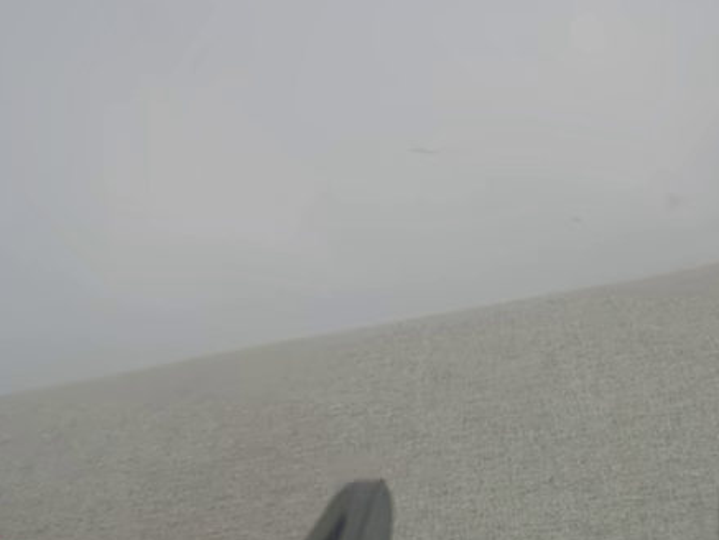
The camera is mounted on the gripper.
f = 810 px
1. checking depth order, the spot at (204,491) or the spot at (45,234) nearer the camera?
The spot at (204,491).
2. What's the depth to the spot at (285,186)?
552 millimetres.
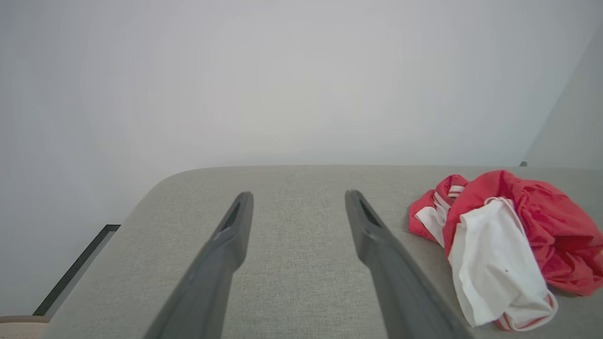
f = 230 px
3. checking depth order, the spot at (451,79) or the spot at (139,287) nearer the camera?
The spot at (139,287).
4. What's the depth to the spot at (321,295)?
248 millimetres.
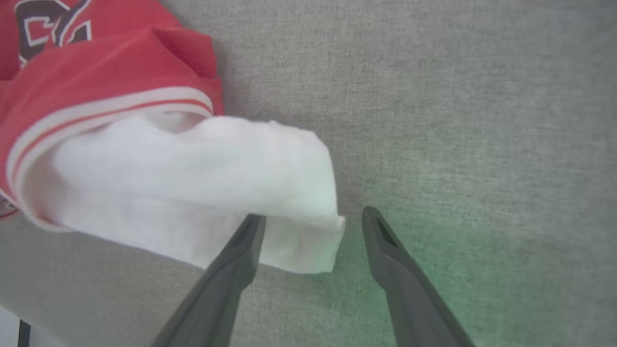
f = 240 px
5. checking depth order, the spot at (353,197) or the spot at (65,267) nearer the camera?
The spot at (353,197).
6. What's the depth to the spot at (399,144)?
111 millimetres.
